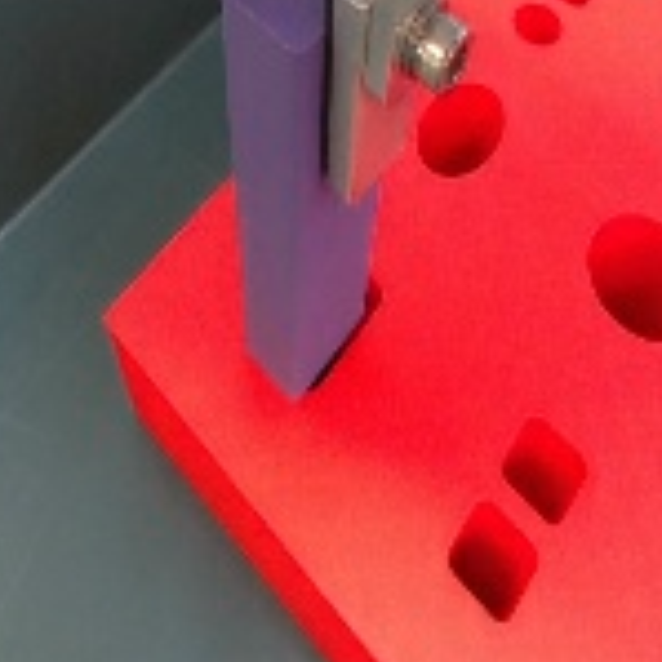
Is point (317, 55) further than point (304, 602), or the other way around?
point (304, 602)

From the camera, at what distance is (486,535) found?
0.20m

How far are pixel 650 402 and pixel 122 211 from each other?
202 mm

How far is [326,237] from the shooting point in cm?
16.4

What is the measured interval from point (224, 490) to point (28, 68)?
0.16 meters

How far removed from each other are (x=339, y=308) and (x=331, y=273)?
16 mm

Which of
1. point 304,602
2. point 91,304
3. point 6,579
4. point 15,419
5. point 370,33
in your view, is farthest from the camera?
point 91,304

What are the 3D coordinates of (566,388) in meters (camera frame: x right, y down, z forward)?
(0.067, 0.012, 0.205)

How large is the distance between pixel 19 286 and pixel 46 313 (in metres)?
0.02

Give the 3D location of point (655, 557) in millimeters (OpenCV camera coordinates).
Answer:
(83, 43, 188)

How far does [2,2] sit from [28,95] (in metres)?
0.03

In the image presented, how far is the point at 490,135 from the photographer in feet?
0.84

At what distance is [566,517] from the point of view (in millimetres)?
191

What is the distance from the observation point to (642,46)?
0.857 ft

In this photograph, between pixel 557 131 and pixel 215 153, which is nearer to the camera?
pixel 557 131

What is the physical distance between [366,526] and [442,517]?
2.0cm

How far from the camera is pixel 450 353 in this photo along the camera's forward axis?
0.682ft

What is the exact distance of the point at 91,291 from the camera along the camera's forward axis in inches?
10.59

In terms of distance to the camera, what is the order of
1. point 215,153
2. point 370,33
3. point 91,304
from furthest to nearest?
point 215,153 → point 91,304 → point 370,33

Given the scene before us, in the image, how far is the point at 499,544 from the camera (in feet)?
0.65

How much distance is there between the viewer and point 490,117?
0.25 m

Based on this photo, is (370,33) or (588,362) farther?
(588,362)

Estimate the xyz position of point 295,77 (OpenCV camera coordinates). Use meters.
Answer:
(-0.006, -0.034, 0.122)
